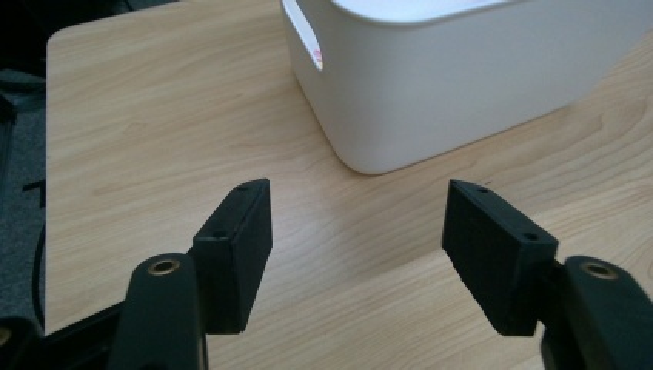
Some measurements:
Please tell me the depth of point (465, 111) as seen from the camera. Give it in inches. Number only. Answer: 9.2
Please tell me the depth of point (495, 107) as seen from the camera. Give it in inches. Number only. Answer: 9.6
Please tell me the depth of point (408, 48) as seen from the camera. Give it in inches. Number only. Answer: 6.2
Please tell me the depth of point (282, 88) as seen from the camera. Give it in inches. Number only. Answer: 12.8
